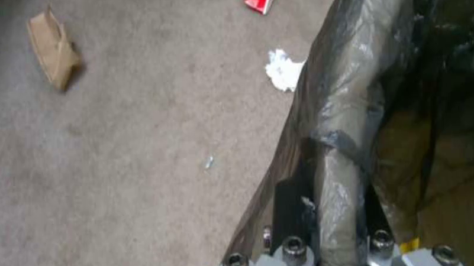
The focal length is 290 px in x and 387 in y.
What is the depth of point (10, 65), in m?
0.703
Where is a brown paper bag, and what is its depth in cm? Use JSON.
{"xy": [56, 55], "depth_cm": 67.0}
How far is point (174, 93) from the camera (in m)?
0.686
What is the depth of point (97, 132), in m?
0.625
